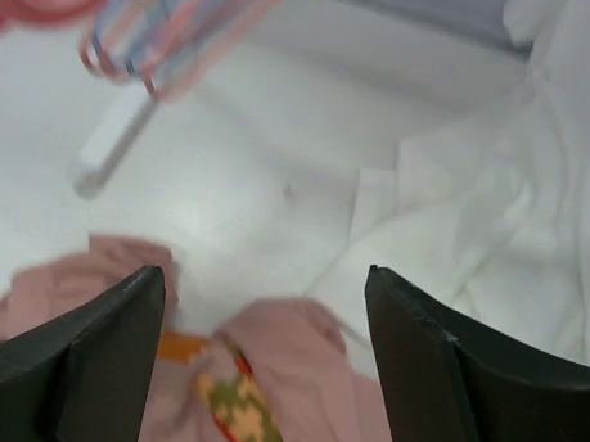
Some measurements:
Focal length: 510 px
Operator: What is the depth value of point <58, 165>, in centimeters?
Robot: 53.2 cm.
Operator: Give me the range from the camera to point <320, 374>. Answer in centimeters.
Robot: 37.7 cm.
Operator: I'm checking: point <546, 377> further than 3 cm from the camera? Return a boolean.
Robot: True
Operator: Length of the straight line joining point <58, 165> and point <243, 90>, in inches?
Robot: 8.6 in.
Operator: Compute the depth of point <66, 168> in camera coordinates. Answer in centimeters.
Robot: 53.0 cm.
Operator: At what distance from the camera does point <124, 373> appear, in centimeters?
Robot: 11.2 cm.
